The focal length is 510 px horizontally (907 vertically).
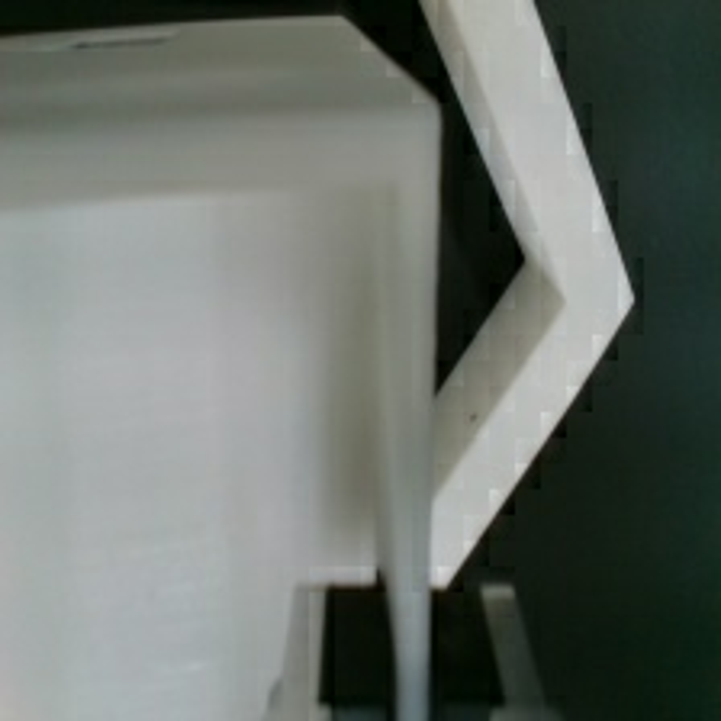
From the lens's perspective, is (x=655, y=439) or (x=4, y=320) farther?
(x=655, y=439)

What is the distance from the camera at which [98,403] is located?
0.13 meters

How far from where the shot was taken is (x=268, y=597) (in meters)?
0.14

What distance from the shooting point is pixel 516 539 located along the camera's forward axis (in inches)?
8.98

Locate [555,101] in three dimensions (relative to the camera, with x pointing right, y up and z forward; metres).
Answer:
(0.059, 0.044, 0.159)

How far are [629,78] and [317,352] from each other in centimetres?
13.8

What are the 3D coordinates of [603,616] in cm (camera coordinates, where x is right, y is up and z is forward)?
(11.6, -7.2, 24.9)

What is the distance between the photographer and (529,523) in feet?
0.75

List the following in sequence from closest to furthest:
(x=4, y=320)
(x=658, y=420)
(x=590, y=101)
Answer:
(x=4, y=320), (x=590, y=101), (x=658, y=420)

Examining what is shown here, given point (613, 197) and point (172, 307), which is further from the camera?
point (613, 197)

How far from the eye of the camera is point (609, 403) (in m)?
0.22

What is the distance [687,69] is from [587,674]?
0.16m

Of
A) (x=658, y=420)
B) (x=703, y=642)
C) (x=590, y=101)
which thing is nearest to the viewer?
(x=590, y=101)

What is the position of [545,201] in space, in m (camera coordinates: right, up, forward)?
(0.059, 0.028, 0.166)

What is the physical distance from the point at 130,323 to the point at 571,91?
6.16 inches

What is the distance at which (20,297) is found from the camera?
0.13m

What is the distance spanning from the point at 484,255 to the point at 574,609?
11.6cm

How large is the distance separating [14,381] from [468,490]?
0.14 metres

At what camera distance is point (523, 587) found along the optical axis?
0.23 m

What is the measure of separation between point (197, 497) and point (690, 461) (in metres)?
0.22

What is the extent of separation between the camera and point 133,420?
134mm

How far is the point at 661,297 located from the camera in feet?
0.71

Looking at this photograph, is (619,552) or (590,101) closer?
(590,101)
